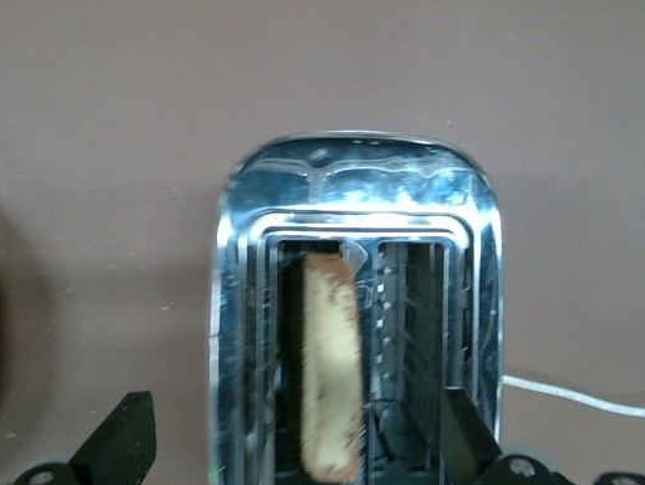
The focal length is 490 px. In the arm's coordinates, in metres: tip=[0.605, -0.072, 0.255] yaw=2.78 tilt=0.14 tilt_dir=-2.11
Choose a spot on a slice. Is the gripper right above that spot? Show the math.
Slice: pixel (331, 342)
Going straight down, the gripper lands at: (302, 356)
Gap right in the image ≈ 0.013 m
Gap up in the image ≈ 0.009 m
Image right, in the arm's axes = (cos(yaw), sin(yaw)) = (cos(2.78), sin(2.78)) = (-0.935, 0.354)
Image up, in the arm's axes = (-sin(yaw), cos(yaw)) = (-0.354, -0.935)
Move = gap right × image right + gap up × image up = 0.013 × (-0.935, 0.354) + 0.009 × (-0.354, -0.935) = (-0.015, -0.004) m
Target = tip + move = (0.605, -0.072) + (-0.015, -0.004) = (0.590, -0.076) m
Distance to move = √((-0.015)² + (-0.004)²) = 0.016 m
Lined up (within 0.02 m)? 0.016 < 0.02, so yes
